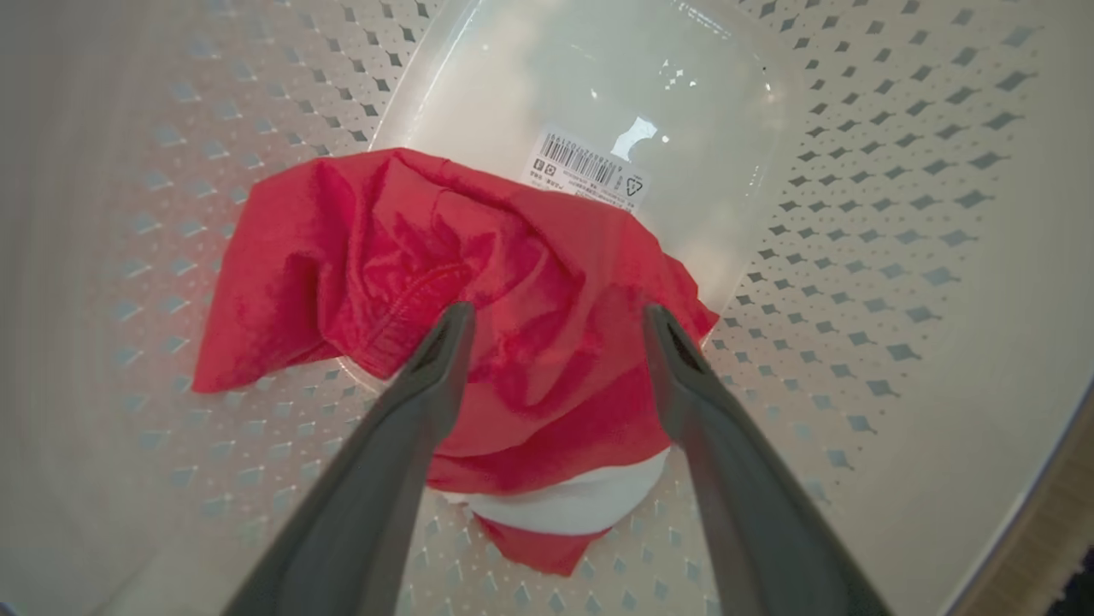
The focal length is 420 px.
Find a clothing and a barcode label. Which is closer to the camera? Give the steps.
Clothing: at (445, 248), depth ≈ 14.6 cm
Barcode label: at (590, 171), depth ≈ 21.6 cm
Compare the depths: 14.6 < 21.6
Answer: clothing
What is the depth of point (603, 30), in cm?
20.6
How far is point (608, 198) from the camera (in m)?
0.218
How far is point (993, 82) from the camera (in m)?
0.130
